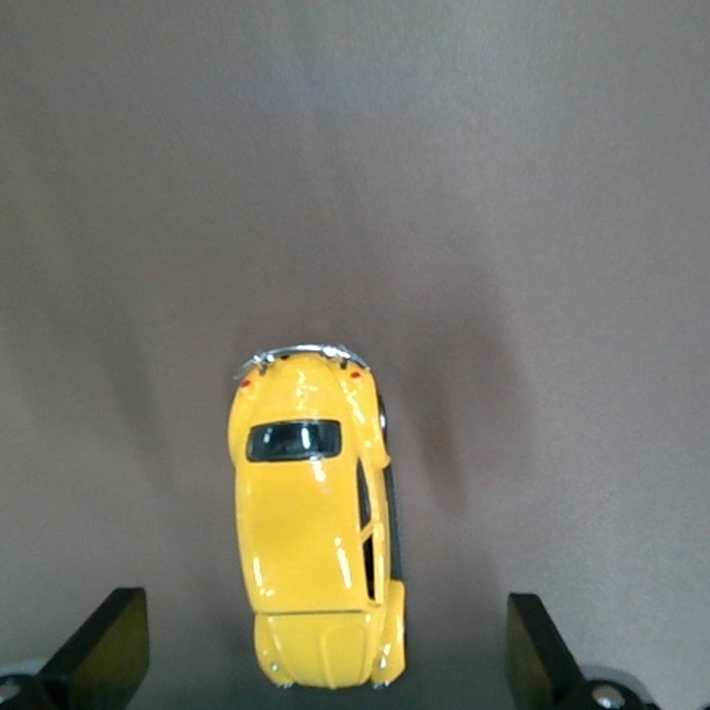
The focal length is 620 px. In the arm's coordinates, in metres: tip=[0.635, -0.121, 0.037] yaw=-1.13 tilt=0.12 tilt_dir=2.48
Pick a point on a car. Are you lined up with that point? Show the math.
Car: at (319, 531)
Going straight down, the gripper lands at: (334, 600)
Offset right in the picture ≈ -0.004 m
Offset up in the picture ≈ 0.020 m
Picture right, in the arm's axes = (cos(yaw), sin(yaw)) = (cos(-1.13), sin(-1.13)) = (0.427, -0.904)
Picture up, in the arm's axes = (-sin(yaw), cos(yaw)) = (0.904, 0.427)
Move = offset right * picture right + offset up * picture up = -0.004 * (0.427, -0.904) + 0.020 * (0.904, 0.427) = (0.016, 0.012) m
New position = tip + move = (0.635, -0.121) + (0.016, 0.012) = (0.651, -0.109) m
Length of the move = sqrt(0.016^2 + 0.012^2) = 0.02000 m
Lined up (within 0.02 m)? 0.02000 >= 0.02, so no
